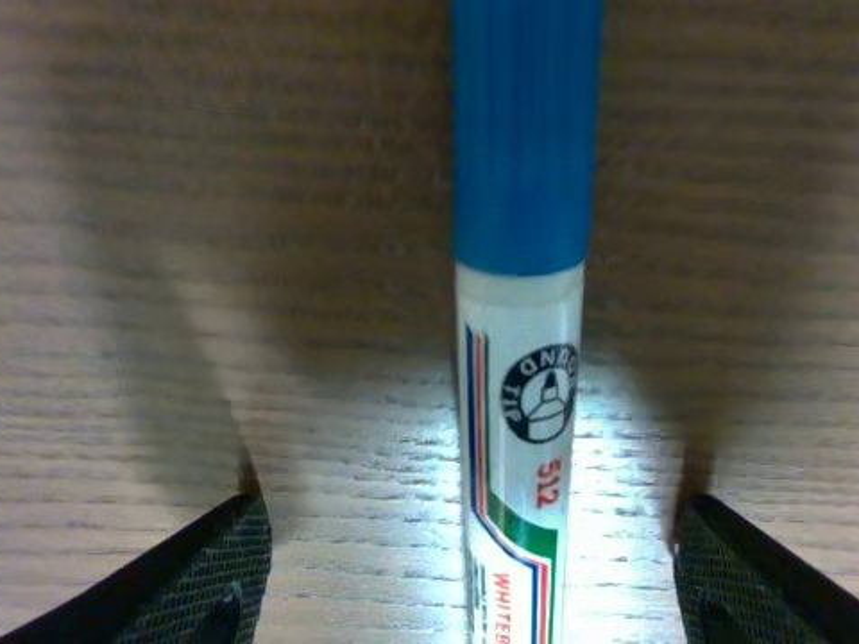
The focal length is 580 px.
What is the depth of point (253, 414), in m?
0.085
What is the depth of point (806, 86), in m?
0.066
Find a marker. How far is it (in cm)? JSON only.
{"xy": [525, 42], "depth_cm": 5.6}
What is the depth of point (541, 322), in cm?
6.7
